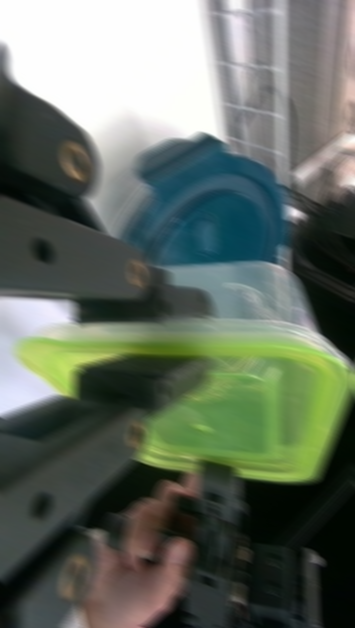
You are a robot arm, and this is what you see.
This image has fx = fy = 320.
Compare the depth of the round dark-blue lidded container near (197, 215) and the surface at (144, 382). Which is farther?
round dark-blue lidded container near (197, 215)
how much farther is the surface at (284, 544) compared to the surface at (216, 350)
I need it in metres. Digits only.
1.004
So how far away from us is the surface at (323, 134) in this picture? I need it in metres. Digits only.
1.675
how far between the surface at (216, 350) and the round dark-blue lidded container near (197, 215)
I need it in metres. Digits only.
0.114
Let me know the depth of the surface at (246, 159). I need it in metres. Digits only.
0.191
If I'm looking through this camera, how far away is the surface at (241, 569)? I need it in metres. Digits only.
0.231
